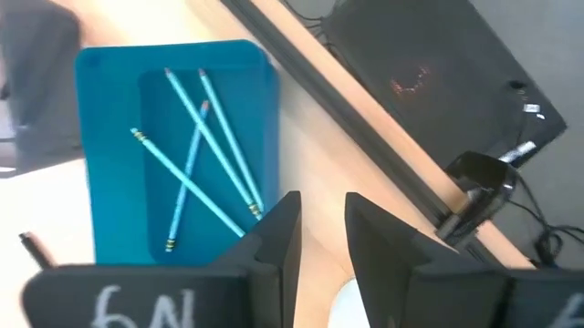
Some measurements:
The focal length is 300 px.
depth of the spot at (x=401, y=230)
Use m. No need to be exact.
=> Roughly 0.07 m.
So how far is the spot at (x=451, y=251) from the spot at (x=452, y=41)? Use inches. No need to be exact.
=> Roughly 25 in.
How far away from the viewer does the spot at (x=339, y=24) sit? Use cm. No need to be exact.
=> Roughly 62 cm.
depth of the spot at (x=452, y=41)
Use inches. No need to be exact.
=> Roughly 22 in.
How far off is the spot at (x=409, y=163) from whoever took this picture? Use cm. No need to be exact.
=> Roughly 27 cm.
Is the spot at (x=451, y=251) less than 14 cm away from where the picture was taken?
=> Yep.
